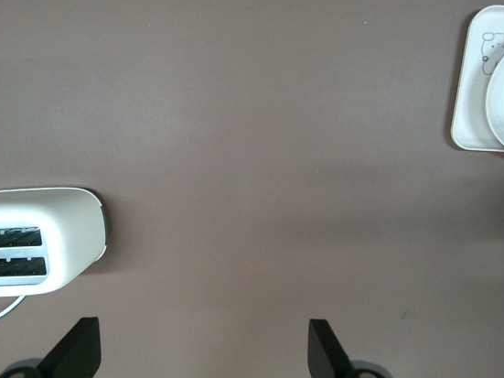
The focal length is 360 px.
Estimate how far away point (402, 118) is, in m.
0.59
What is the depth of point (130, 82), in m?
0.59
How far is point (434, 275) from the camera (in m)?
0.64
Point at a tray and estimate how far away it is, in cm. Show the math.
Position in the image: (492, 27)
Edge pixels: (480, 150), (487, 7)
Apparent size = sqrt((487 - 480)**2 + (150 - 7)**2) = 143 px
True size ~ 22.2 cm
Depth = focal length * true size / apparent size = 360 * 22.2 / 143 = 55.9 cm
